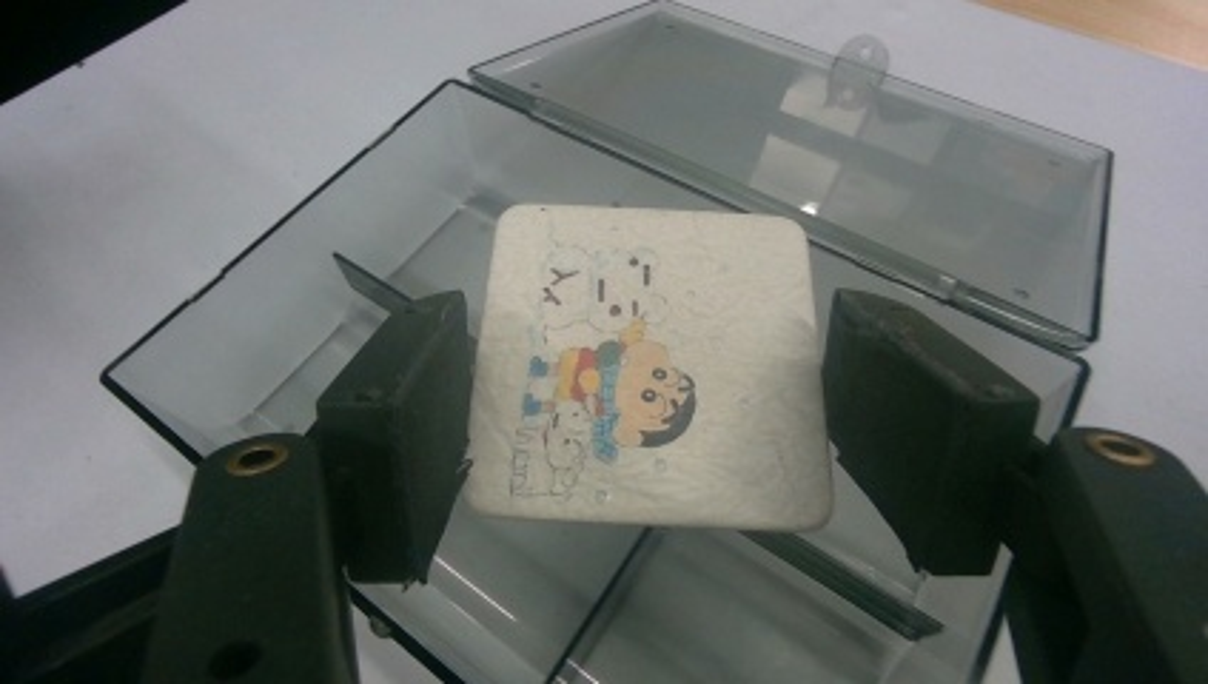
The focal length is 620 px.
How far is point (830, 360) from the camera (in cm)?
9.3
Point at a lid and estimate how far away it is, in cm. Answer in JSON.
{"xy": [938, 189], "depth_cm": 21.1}
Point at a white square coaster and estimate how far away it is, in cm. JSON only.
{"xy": [648, 420], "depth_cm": 8.7}
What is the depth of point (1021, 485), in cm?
6.7
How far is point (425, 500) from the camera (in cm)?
7.4
